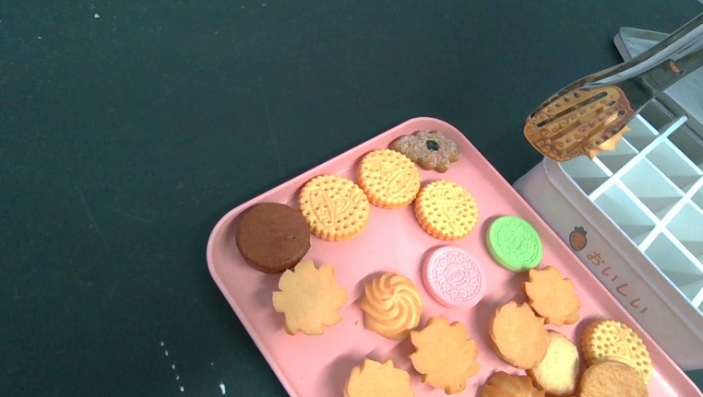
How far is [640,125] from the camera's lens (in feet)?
1.10

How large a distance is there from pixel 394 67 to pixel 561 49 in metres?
0.22

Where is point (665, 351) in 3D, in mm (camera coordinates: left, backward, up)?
(-220, -268, -107)

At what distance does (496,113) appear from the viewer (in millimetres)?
369

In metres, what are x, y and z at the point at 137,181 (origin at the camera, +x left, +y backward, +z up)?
(0.137, -0.261, 0.011)

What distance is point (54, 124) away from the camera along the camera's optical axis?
0.881 ft

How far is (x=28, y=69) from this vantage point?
0.28 m

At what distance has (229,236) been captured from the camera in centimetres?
24.8

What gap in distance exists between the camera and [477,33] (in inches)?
16.71

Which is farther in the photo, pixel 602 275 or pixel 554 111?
pixel 602 275

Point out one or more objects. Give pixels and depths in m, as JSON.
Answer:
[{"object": "white box", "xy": [607, 268], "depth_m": 0.277}, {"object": "orange cookie", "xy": [610, 145], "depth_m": 0.240}]

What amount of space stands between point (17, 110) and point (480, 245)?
0.33m

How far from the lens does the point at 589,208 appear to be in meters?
0.27

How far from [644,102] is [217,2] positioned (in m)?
0.34

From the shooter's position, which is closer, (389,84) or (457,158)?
(457,158)

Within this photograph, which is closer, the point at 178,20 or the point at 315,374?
the point at 315,374

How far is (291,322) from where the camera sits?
8.79 inches

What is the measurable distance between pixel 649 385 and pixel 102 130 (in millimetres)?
412
